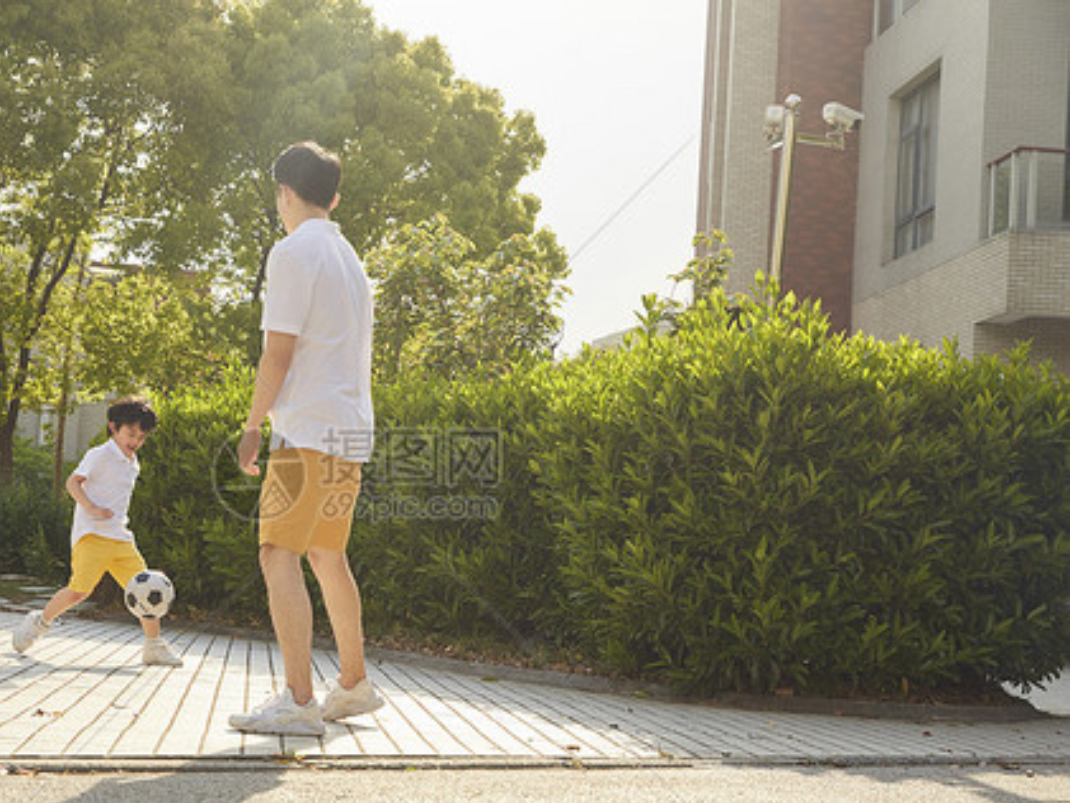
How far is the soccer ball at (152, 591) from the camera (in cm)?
807.0
